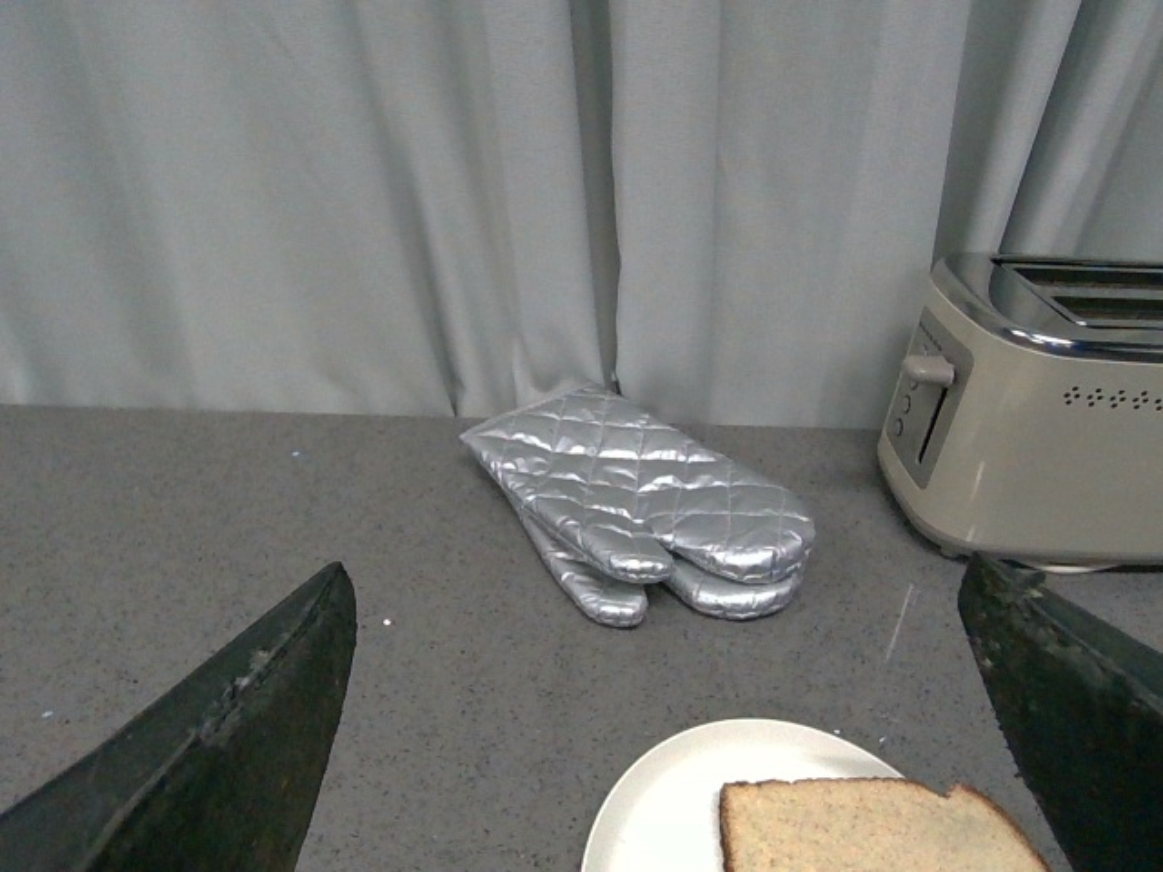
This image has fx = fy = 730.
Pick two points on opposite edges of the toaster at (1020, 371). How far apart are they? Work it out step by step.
Physical span ≈ 22.5 cm
Edge pixels: (1020, 258), (1020, 560)
Apparent span = 560 − 258 = 302 px
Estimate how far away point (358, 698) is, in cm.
41.9
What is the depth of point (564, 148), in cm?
54.4
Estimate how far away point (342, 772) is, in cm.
38.0
